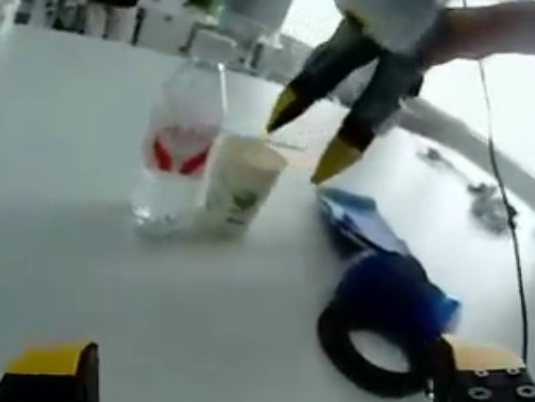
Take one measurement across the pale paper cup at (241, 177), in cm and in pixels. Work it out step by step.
Real size ≈ 10.3 cm
Opposite edges: (216, 227), (261, 138)
Size in pixels = √((261 - 216)² + (227 - 138)²) = 100 px
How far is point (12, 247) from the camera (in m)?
0.231
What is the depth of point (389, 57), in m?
0.264
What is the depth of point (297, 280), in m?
0.339
